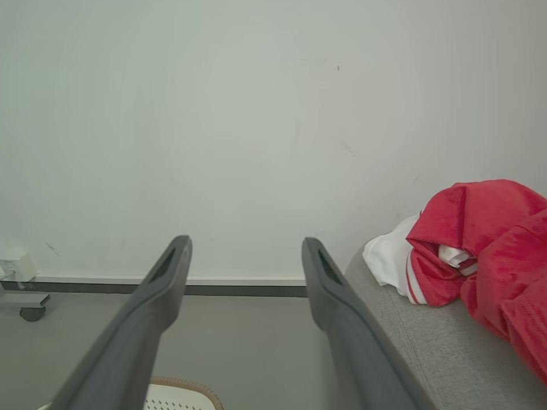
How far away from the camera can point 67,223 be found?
2.572ft

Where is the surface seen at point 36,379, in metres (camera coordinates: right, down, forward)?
(-0.574, 0.423, 0.587)

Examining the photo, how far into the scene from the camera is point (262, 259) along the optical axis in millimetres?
783

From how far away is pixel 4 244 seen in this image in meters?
0.833

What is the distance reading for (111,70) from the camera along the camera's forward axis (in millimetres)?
619

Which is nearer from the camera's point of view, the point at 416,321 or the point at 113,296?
the point at 416,321

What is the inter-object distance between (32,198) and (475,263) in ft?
3.377

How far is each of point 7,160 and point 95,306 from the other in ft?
1.612

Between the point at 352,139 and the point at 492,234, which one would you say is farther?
the point at 352,139

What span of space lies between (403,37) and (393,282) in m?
0.471

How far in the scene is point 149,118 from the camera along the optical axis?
655 mm

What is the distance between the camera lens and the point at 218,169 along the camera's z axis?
27.15 inches

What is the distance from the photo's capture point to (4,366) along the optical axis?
0.615 metres

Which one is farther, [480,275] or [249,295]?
[249,295]

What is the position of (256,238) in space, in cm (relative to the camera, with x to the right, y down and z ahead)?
(-4.7, 9.0, 75.7)

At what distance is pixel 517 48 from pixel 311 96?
385 mm

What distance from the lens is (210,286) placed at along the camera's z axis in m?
0.820
